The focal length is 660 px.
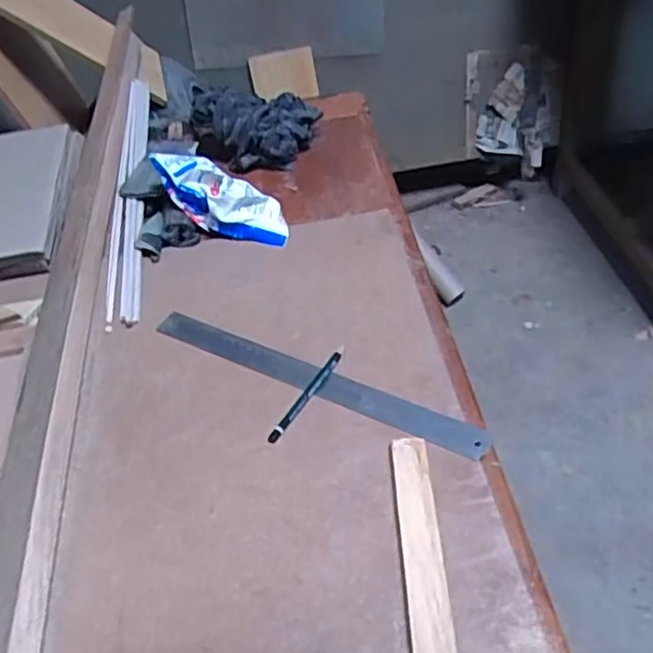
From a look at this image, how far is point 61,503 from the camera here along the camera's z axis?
0.508m

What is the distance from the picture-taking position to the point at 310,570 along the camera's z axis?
1.499 ft

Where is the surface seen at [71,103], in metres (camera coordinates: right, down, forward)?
(-0.499, -0.436, 1.294)

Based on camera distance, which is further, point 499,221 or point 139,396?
point 499,221

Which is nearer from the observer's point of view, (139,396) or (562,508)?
(139,396)

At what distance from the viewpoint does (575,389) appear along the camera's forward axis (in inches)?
58.40

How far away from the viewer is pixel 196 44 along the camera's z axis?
1600mm

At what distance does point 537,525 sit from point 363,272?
828 millimetres

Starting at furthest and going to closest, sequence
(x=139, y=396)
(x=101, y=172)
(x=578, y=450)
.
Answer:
(x=578, y=450) > (x=101, y=172) > (x=139, y=396)

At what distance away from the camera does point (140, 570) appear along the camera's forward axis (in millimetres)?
470

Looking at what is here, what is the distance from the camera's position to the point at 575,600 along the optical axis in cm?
116.0

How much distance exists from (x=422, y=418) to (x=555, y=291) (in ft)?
4.224

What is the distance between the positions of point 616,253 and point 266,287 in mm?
1297

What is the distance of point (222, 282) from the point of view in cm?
68.9

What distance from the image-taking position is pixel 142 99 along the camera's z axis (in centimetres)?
94.6

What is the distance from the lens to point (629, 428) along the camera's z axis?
140.2 cm

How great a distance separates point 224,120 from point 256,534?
1.699 feet

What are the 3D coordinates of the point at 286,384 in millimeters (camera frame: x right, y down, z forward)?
(-35, 50, 577)

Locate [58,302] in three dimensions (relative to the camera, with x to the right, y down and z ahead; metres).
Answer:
(-0.252, -0.022, 0.622)

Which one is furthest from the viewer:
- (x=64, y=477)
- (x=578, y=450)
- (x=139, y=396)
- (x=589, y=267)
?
(x=589, y=267)

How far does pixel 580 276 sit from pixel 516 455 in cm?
60.1

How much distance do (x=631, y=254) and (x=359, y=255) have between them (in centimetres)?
119.6
